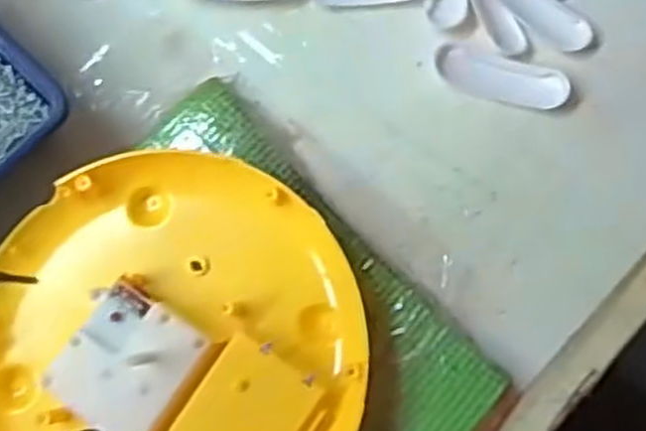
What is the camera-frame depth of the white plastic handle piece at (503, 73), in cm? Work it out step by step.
Edge pixels: (434, 59), (572, 99)
Actual size across the line of sight: about 7.6 cm
Apparent size = sqrt((572 - 434)^2 + (99 - 59)^2) = 144 px
Focal length: about 790 px
Depth = focal length * actual size / apparent size = 790 * 7.6 / 144 = 41.7 cm
